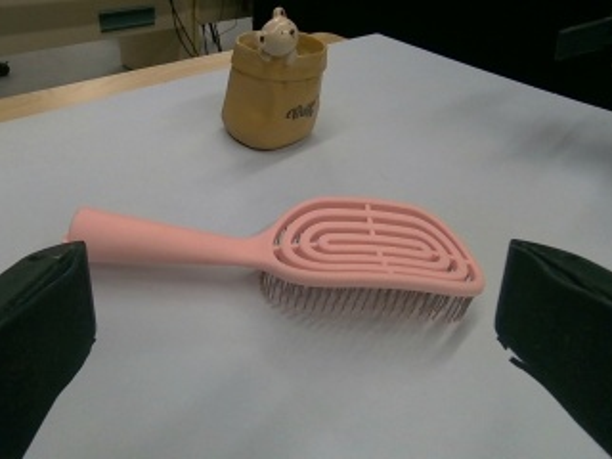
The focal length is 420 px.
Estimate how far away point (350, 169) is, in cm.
34.1
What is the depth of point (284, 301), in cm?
22.9
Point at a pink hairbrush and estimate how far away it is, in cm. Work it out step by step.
Pixel: (356, 253)
Edge pixels: (67, 234), (477, 264)
Span in pixels = √((477 − 67)² + (264 − 234)²) = 411 px
Actual span ≈ 21.6 cm
Depth = focal length × actual span ÷ span in pixels = 420 × 21.6 ÷ 411 = 22.1 cm
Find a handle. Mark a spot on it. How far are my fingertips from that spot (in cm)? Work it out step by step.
Where the fingertips would meet: pixel (286, 257), depth ≈ 11.4 cm
Handle: pixel (125, 240), depth ≈ 21.6 cm
Forward = object depth − fingertip depth = 21.6 − 11.4 = 10.2 cm
Right of the fingertips ≈ -7.5 cm
Down from the fingertips ≈ -0.2 cm
Total distance = √(forward² + right² + down²) = √(10.2² + (-7.5)² + (-0.2)²) = 12.7 cm
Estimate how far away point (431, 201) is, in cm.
31.6
